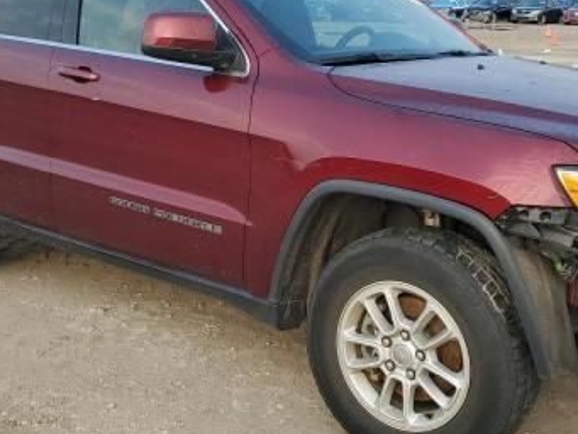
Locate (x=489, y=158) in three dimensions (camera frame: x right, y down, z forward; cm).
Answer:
(63, -18, 295)

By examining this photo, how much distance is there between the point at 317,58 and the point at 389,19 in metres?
0.82

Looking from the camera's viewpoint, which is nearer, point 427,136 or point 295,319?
point 427,136

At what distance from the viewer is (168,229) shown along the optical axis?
3.85 m

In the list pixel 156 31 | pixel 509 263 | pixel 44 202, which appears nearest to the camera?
pixel 509 263

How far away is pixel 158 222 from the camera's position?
388 centimetres

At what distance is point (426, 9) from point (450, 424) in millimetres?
2451

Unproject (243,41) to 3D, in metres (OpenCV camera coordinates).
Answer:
(-0.18, -0.68, 3.62)

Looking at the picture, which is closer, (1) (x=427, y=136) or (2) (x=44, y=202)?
(1) (x=427, y=136)

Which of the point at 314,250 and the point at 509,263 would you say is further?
the point at 314,250

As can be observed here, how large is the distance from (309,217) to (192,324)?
141cm

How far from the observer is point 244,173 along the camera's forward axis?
3.56 metres

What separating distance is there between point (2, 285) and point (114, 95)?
167cm

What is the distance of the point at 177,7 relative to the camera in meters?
3.89

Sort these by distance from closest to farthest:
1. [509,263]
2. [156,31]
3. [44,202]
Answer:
[509,263], [156,31], [44,202]

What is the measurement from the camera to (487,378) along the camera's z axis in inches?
119

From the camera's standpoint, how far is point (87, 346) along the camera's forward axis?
4324 millimetres

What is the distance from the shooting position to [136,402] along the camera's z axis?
3778mm

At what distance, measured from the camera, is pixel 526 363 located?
3.02 meters

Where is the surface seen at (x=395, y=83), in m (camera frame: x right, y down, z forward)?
(0.38, -0.47, 3.32)

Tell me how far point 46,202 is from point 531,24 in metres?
45.8

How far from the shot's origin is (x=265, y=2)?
12.5 feet

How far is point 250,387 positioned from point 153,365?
47 cm
